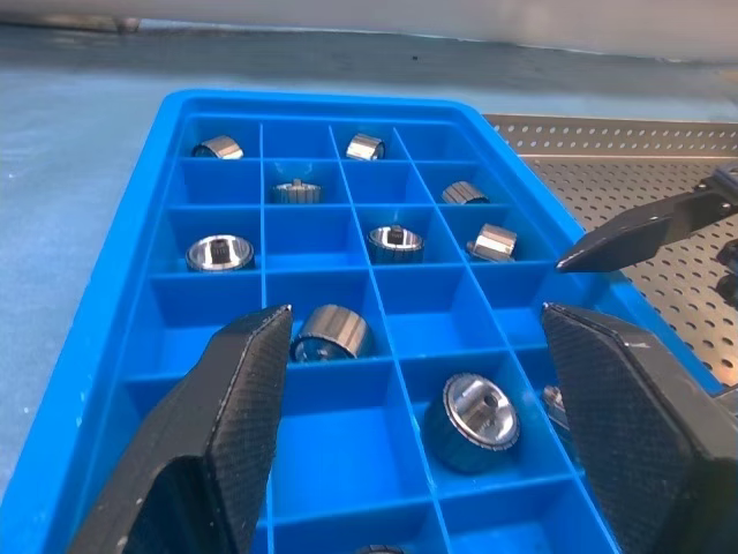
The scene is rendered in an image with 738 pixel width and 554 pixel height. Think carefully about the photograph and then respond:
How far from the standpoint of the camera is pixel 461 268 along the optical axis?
0.235 meters

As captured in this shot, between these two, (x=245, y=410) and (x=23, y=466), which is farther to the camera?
(x=23, y=466)

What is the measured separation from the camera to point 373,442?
19.0 centimetres

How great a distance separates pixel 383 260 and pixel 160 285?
114mm

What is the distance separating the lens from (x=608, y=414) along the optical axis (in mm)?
76

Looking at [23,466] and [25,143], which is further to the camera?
[25,143]

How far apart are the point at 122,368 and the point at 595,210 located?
36.1cm

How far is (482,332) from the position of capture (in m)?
0.216

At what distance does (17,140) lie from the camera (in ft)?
1.187

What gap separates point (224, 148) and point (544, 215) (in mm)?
209

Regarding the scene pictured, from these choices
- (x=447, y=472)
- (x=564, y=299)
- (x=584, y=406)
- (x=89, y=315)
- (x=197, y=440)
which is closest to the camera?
(x=197, y=440)

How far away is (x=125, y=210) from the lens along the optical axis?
208mm

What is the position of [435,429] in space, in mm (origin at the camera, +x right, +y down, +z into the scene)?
(25, 62, 180)

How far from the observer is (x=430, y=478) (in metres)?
0.148

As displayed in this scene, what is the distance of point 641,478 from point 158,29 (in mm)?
741

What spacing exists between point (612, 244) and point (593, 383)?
0.130 metres

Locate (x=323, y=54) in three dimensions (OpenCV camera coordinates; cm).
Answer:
(-6.8, -30.2, 61.4)

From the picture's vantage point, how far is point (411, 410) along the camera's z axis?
0.552ft

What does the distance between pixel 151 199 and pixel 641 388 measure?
222mm

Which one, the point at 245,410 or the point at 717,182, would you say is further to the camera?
the point at 717,182

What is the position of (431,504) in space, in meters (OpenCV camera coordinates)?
(0.019, 0.073, 0.143)

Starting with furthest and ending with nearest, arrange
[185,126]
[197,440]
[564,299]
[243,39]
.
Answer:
1. [243,39]
2. [185,126]
3. [564,299]
4. [197,440]

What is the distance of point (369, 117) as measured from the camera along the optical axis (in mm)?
356
